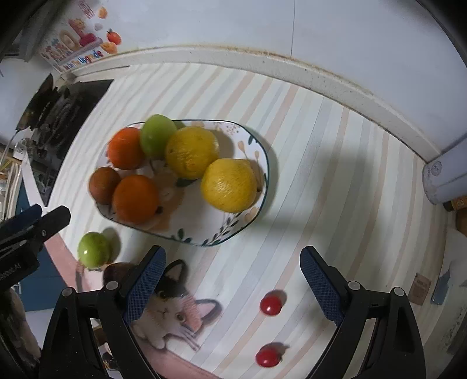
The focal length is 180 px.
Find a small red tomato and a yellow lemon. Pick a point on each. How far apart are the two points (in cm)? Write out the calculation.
Small red tomato: pixel (271, 304), depth ≈ 17.6 cm
Yellow lemon: pixel (192, 147), depth ≈ 17.9 cm
Offset in the image plane ≈ 19.2 cm
Depth offset = 17.9 − 17.6 = 0.3 cm
Straight-line distance = √(offset in the image plane² + depth offset²) = √(19.2² + 0.3²) = 19.2 cm
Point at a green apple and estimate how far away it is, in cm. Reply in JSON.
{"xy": [159, 128], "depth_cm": 20.0}
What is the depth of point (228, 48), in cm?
24.0
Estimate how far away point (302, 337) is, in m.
0.174
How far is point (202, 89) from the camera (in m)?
0.277
